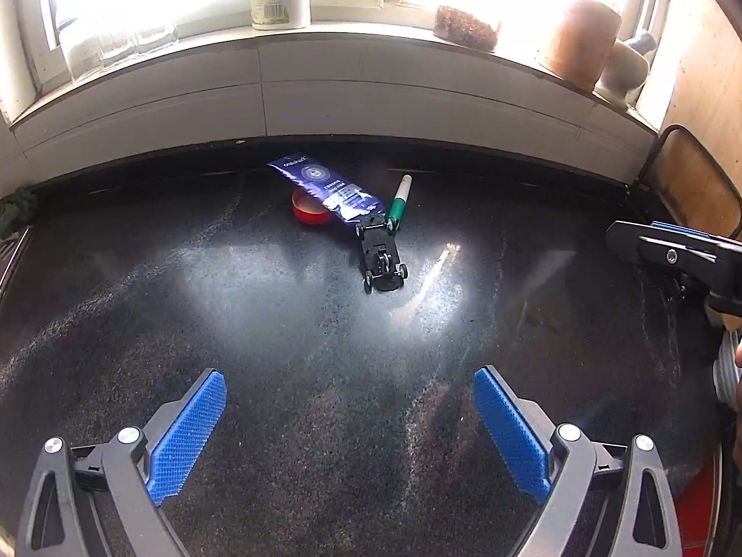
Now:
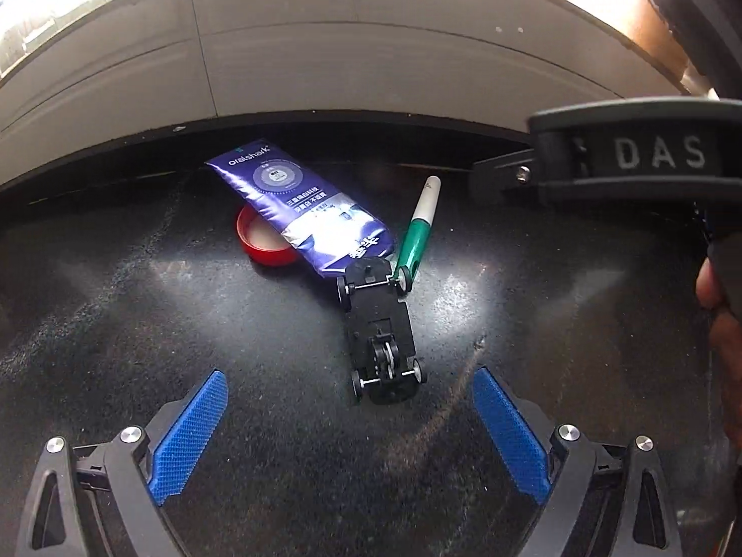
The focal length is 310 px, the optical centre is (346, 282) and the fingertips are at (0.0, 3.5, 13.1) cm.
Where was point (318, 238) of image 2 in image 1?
[343, 206]
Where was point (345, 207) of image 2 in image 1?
[356, 190]
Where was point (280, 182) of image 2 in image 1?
[317, 176]
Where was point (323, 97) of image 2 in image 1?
[338, 126]
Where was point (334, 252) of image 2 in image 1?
[352, 212]
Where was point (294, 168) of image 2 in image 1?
[324, 170]
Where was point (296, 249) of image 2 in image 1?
[330, 211]
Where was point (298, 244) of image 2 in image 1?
[332, 209]
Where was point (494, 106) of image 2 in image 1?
[448, 128]
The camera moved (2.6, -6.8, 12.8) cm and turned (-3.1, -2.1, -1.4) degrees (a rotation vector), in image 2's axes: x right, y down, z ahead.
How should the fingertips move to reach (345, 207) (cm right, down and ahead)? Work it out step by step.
Match in image 1: (356, 190)
Lens distortion: too large to triangulate
Estimated depth: about 18.3 cm
Right of the camera: about 0.0 cm
Down from the camera: about -4.6 cm
Offset = (right, down, depth) - fingertips = (0.0, -4.6, 18.3) - (0.0, 3.5, 13.1) = (0.0, -8.1, 5.2) cm
Between the fingers? no
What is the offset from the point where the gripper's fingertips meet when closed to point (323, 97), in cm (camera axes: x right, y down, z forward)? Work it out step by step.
Match in image 1: (338, 126)
Lens distortion: too large to triangulate
Estimated depth: about 20.6 cm
Right of the camera: about -1.7 cm
Down from the camera: about -14.1 cm
Offset = (right, down, depth) - fingertips = (-1.7, -14.1, 20.6) - (0.0, 3.5, 13.1) = (-1.7, -17.6, 7.5) cm
Between the fingers? no
